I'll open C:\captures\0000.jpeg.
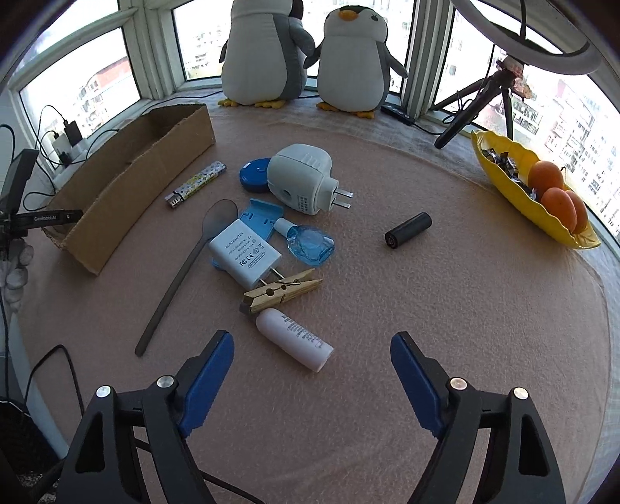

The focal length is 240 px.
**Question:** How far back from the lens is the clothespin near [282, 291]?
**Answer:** about 161 mm

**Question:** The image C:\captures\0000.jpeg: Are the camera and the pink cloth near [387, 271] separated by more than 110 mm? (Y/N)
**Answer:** Y

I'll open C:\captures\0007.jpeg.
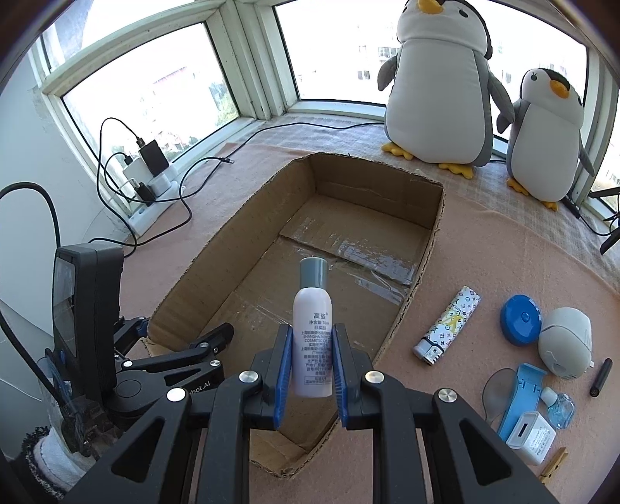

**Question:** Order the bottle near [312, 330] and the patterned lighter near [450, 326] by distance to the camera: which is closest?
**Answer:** the bottle

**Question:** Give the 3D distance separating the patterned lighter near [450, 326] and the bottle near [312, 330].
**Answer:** about 133 mm

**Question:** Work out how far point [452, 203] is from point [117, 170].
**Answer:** about 547 mm

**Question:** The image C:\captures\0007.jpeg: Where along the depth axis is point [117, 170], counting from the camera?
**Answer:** about 306 mm

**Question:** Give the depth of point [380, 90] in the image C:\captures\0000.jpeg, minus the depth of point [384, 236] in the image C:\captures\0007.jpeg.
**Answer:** 57 mm

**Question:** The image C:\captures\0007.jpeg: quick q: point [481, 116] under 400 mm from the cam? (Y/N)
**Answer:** Y

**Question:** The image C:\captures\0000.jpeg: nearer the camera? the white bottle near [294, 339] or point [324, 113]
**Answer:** the white bottle near [294, 339]

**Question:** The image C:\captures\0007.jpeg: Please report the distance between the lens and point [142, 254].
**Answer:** about 323 mm

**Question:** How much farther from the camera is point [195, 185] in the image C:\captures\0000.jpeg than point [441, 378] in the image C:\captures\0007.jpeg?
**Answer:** 79 mm

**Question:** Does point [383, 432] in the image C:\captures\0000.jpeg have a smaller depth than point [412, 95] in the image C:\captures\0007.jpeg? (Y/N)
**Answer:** Y

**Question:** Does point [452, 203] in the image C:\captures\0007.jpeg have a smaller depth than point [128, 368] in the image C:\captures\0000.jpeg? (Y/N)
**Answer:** N

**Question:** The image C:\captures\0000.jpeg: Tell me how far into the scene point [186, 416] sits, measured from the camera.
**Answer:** about 56 mm

